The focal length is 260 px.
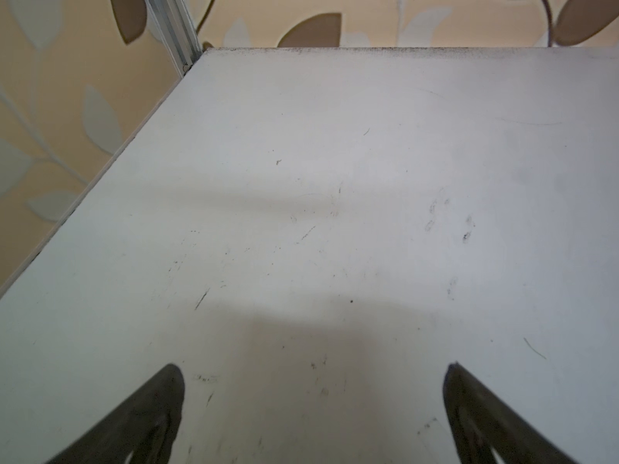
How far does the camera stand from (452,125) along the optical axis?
243 mm

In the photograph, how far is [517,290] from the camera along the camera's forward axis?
0.154 meters

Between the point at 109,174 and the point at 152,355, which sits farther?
the point at 109,174

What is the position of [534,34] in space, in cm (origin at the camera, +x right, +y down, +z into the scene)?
(28.7, -23.6, 32.2)

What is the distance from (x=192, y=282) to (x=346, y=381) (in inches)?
4.57

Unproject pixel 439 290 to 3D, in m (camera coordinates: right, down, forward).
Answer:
(0.081, 0.034, 0.159)

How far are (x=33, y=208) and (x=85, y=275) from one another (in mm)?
138

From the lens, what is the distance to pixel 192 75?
0.348m

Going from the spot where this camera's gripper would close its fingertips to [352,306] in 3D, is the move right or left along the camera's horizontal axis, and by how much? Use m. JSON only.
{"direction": "right", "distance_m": 0.025}

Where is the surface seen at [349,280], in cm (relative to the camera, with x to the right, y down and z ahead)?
(2.7, 3.0, 16.8)

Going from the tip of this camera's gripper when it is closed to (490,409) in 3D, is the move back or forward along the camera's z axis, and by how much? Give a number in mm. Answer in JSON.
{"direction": "back", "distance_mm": 25}

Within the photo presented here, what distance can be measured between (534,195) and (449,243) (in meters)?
0.082

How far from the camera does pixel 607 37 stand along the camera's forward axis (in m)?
0.310

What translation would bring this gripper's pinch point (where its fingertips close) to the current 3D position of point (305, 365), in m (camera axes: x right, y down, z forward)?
(-0.003, 0.019, 0.050)

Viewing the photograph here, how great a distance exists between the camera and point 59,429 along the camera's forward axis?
0.139m

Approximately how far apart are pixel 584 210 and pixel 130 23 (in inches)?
20.27

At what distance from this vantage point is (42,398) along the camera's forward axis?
0.148m

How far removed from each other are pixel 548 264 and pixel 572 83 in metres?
0.228

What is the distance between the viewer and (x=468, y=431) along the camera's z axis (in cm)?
7.9

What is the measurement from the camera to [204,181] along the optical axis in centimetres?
23.3

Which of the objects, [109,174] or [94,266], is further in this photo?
[109,174]

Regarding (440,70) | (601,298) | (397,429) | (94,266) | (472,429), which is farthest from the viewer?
(440,70)

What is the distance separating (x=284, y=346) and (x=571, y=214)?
0.215 m

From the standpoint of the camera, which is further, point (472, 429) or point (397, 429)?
point (397, 429)

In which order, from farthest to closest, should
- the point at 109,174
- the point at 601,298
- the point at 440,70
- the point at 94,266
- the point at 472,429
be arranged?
the point at 440,70, the point at 109,174, the point at 94,266, the point at 601,298, the point at 472,429

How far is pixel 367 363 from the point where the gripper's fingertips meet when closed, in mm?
59

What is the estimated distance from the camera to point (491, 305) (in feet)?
0.496
